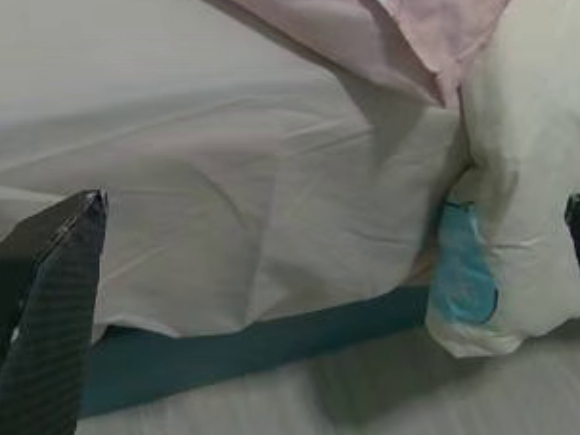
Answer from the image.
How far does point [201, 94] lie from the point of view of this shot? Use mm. 422 mm
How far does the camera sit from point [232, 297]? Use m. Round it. 0.54 m
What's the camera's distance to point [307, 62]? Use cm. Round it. 43 cm
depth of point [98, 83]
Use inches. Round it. 16 in
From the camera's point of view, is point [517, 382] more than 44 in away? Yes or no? No
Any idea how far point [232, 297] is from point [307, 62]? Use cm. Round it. 19 cm
